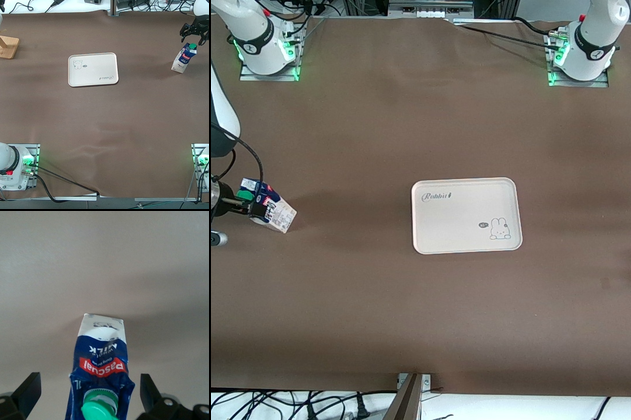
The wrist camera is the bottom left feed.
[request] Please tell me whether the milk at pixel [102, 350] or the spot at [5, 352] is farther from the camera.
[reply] It would be the spot at [5, 352].
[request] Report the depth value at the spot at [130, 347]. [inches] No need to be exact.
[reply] The spot at [130, 347] sits about 13 in away.
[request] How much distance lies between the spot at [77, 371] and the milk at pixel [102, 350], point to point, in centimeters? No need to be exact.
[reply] 5 cm or so.
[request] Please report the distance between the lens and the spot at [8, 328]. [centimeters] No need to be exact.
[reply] 33 cm, roughly.
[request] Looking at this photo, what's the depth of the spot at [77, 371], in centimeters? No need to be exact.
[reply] It's 16 cm away.
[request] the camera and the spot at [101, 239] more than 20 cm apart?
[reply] Yes
